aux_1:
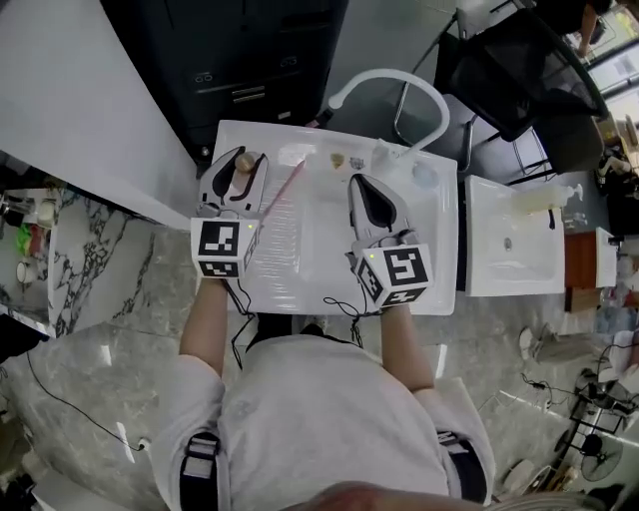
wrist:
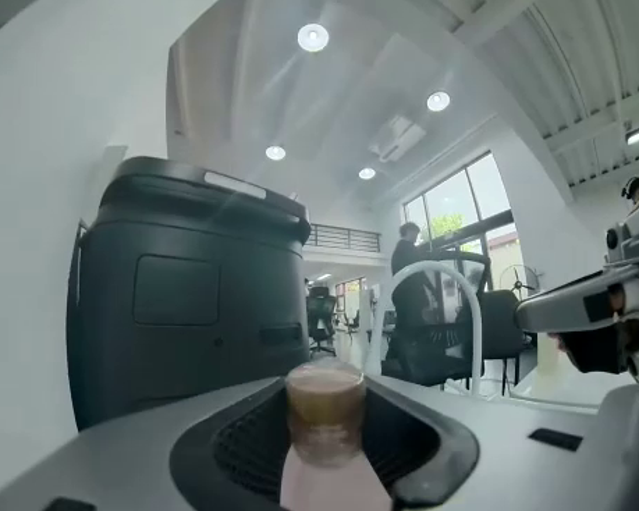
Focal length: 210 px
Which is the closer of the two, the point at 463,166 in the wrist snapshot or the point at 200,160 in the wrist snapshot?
The point at 463,166 in the wrist snapshot sits closer.
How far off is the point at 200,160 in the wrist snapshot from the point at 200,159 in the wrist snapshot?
Close to 0.04 m.
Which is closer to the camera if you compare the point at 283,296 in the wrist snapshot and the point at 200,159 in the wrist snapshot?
Should be the point at 283,296 in the wrist snapshot.
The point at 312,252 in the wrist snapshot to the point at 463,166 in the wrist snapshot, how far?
About 5.12 m, straight-line.
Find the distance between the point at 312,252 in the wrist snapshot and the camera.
It's about 6.59 m away.
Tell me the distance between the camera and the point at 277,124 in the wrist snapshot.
5.50 m from the camera.
